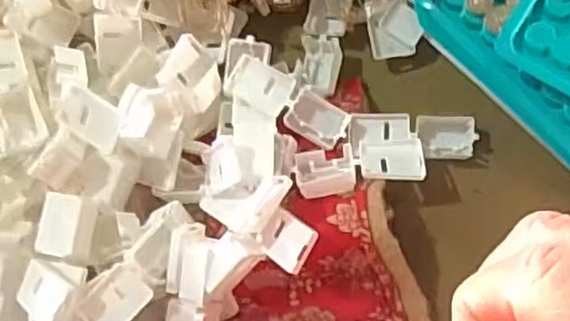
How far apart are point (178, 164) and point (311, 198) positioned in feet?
0.20

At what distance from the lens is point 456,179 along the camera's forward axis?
0.30 m

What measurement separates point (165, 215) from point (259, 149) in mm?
49

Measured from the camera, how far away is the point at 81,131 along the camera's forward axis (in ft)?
0.93

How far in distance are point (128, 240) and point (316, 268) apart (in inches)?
3.06

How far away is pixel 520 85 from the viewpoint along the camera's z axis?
0.27m

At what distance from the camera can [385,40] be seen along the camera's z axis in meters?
0.31

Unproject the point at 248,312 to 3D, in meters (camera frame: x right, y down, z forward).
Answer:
(-0.016, 0.066, 0.294)

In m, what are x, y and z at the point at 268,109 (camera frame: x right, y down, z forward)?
(-0.007, -0.022, 0.296)

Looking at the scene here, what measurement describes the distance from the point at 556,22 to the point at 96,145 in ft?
0.63

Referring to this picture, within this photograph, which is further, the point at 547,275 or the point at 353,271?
the point at 353,271

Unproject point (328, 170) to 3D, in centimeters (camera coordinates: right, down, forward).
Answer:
(1.9, 0.4, 29.5)

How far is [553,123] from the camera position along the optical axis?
0.27 metres

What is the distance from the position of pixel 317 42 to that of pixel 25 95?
5.02 inches

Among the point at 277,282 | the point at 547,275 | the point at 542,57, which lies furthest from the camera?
the point at 277,282

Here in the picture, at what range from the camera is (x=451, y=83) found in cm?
31.1

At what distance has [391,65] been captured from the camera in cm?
31.5

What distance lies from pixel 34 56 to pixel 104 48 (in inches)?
1.24

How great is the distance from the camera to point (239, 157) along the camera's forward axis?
27.8 cm

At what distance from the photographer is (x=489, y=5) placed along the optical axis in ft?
0.89

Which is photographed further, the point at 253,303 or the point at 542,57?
the point at 253,303

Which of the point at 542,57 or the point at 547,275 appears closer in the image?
the point at 547,275

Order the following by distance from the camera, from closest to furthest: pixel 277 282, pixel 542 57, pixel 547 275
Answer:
1. pixel 547 275
2. pixel 542 57
3. pixel 277 282
